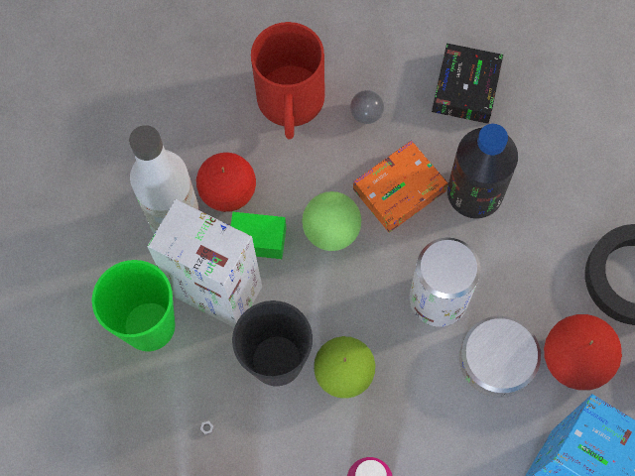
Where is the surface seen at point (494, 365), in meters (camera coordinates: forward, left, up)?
(1.208, -0.190, -0.137)

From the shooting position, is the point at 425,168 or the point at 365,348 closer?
the point at 365,348

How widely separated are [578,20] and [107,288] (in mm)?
659

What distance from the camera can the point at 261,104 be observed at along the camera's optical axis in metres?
1.324

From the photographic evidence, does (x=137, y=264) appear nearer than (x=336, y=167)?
Yes

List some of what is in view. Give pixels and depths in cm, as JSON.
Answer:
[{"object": "box", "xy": [206, 263], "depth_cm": 110.3}, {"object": "can", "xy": [444, 282], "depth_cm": 114.9}]

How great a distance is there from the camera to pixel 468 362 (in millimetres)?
1210

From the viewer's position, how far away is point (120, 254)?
1292 millimetres

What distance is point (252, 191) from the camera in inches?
50.25

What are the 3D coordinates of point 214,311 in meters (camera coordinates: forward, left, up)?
(1.235, 0.112, -0.081)

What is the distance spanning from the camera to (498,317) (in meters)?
1.227

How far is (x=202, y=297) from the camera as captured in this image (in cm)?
119.5

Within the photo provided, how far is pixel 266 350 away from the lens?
124.9 centimetres

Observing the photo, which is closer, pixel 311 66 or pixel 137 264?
pixel 137 264

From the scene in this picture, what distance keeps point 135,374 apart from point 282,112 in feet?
1.123

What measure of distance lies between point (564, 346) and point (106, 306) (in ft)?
1.585

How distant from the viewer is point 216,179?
125.4 centimetres

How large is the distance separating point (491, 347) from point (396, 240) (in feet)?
0.557
